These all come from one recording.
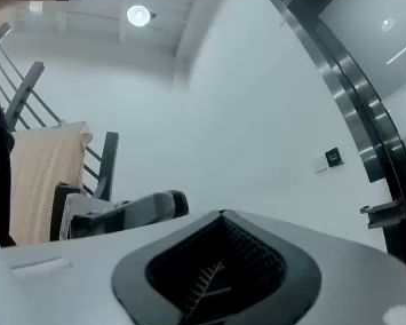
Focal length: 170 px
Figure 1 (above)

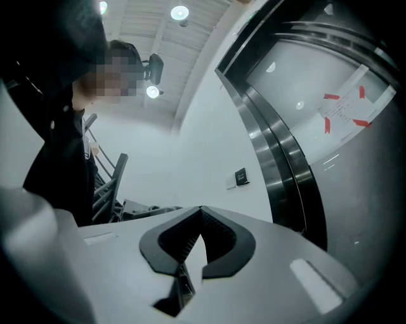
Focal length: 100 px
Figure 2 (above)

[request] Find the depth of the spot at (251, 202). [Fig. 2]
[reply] 0.45 m, roughly.
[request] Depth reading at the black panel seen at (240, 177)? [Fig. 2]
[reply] Its depth is about 0.55 m.
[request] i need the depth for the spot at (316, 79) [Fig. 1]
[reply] About 0.89 m from the camera.
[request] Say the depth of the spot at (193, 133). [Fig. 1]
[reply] About 3.74 m from the camera.
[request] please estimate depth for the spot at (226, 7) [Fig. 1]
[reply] 2.57 m or so.
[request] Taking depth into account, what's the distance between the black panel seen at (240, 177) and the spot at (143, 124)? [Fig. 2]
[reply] Estimated: 5.31 m.
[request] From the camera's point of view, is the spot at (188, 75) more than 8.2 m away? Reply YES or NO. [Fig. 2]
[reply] NO.
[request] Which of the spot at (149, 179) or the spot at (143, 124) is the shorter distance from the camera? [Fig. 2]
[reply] The spot at (149, 179), by the look of it.
